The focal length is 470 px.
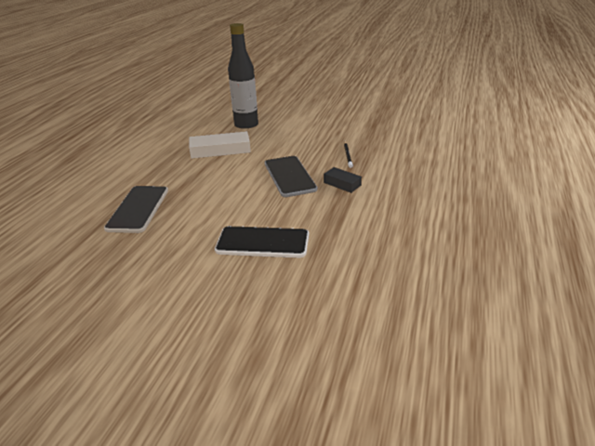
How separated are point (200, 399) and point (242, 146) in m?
0.613

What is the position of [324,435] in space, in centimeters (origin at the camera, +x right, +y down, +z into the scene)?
(2.9, 22.2, 49.4)

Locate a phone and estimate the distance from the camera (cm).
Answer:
[290, 177], 93.1 cm

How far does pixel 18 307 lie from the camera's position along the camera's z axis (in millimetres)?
669

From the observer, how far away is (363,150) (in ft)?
3.407

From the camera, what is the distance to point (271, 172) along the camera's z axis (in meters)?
0.949

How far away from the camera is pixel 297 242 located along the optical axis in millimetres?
755

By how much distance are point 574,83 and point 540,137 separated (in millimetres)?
453

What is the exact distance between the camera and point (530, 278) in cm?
68.0

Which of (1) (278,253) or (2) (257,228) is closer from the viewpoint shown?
(1) (278,253)

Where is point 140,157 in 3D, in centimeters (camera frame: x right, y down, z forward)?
(-33.8, -14.2, 103.6)

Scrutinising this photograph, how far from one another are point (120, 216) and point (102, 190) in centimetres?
12.1

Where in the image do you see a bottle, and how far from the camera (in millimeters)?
[242,81], 1083 millimeters

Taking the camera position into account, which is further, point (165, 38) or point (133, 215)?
point (165, 38)

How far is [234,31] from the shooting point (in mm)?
1035

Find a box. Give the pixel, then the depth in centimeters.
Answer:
(342, 179), 88.9 centimeters

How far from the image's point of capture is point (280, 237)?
76.8 cm

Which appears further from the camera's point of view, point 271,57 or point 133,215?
point 271,57

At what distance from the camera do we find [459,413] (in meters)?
0.507

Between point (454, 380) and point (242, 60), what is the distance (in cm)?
81.6
